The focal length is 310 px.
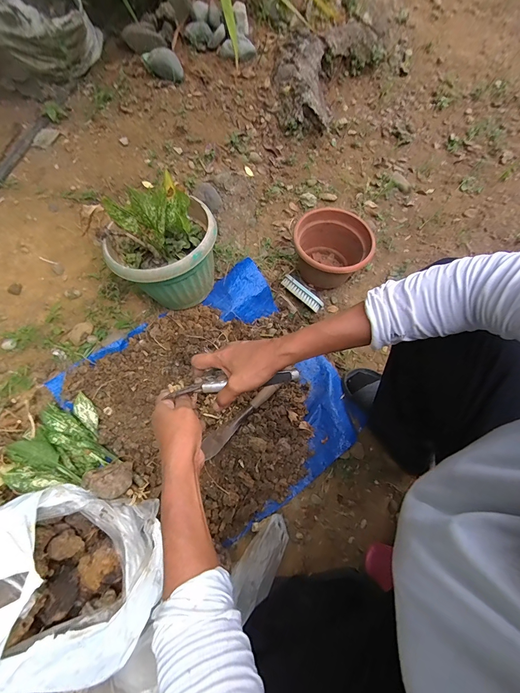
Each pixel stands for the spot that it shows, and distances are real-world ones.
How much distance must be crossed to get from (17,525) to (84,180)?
0.798 meters

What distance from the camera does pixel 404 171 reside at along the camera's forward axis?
102.7 centimetres

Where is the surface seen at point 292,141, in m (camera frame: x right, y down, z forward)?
(0.106, -0.662, 1.007)

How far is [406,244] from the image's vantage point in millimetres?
904

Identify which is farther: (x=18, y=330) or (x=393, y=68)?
(x=393, y=68)

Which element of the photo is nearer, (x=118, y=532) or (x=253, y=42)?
(x=118, y=532)

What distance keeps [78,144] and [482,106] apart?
142.8 centimetres

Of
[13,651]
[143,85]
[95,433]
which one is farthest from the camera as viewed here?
[143,85]

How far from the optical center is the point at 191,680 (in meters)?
0.221

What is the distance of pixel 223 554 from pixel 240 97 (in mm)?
1250

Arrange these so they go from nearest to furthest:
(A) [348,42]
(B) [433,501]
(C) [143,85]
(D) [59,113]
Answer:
1. (B) [433,501]
2. (D) [59,113]
3. (C) [143,85]
4. (A) [348,42]

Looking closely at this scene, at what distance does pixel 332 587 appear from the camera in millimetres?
572

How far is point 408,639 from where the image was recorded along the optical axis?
0.216 meters

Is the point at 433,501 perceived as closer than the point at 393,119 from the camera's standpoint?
Yes

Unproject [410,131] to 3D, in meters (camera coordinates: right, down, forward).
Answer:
(0.526, -0.752, 1.091)

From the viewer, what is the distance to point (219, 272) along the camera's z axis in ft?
2.637

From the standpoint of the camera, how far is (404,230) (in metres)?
0.933

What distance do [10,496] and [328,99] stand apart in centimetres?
142.9

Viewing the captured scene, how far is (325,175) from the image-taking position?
3.321 feet

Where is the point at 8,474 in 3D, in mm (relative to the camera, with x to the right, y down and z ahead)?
(-464, 235, 575)

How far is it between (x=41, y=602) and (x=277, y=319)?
0.676 metres

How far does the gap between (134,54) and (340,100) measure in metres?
0.688

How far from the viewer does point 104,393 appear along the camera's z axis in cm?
67.4
